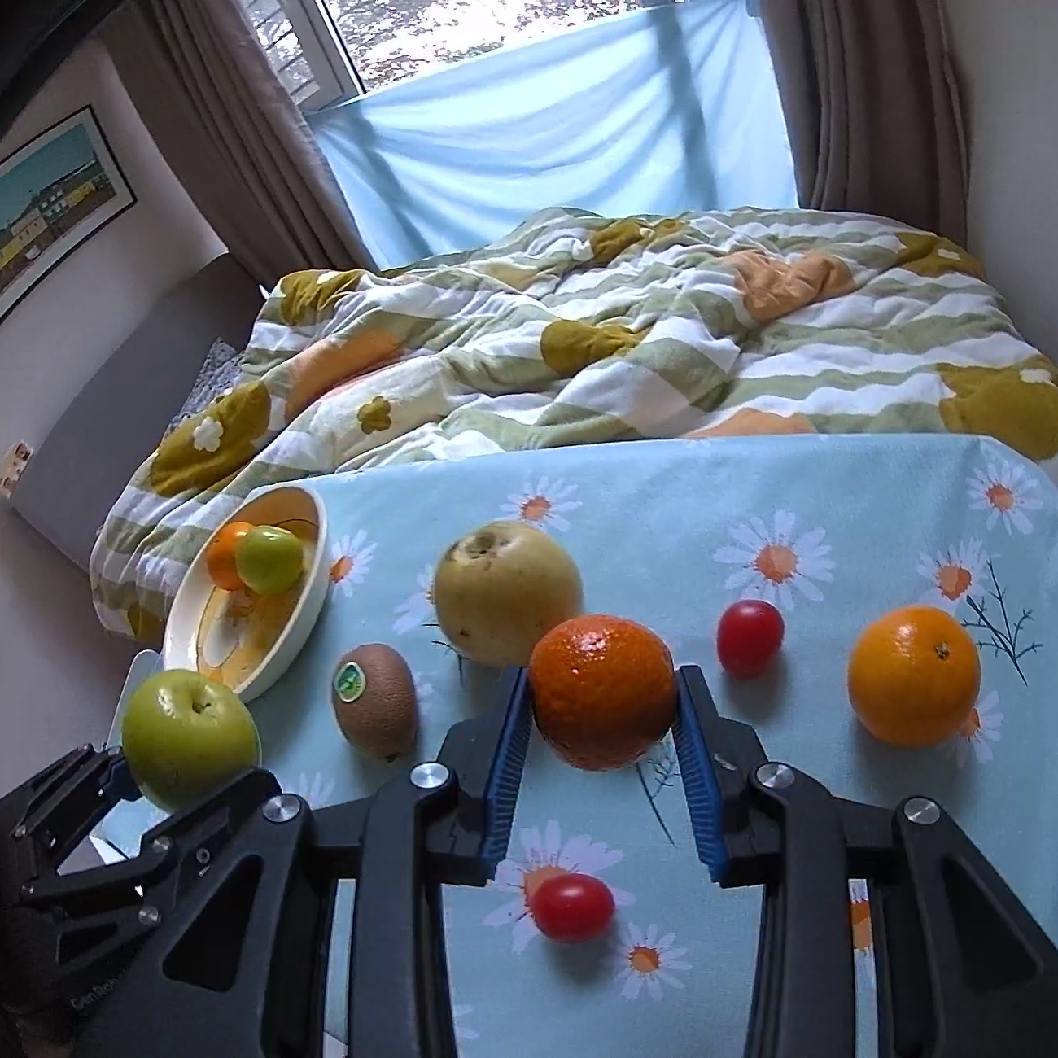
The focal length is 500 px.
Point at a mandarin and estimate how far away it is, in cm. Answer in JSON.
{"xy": [601, 688], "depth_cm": 10.1}
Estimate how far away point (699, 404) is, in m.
0.580
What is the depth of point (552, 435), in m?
0.532
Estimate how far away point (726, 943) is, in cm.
15.2
